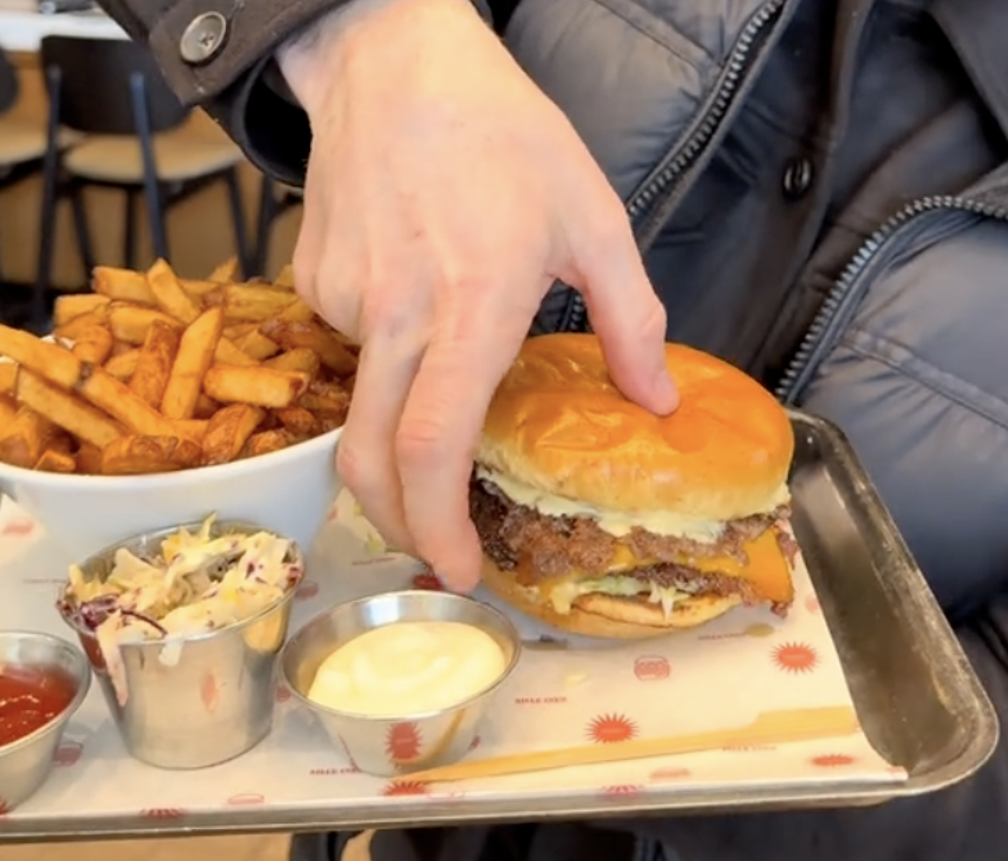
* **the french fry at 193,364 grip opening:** 1.2 centimetres
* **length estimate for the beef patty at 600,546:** 10.8 centimetres
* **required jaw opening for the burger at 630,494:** 11.0 centimetres
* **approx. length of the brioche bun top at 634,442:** 10.5 centimetres
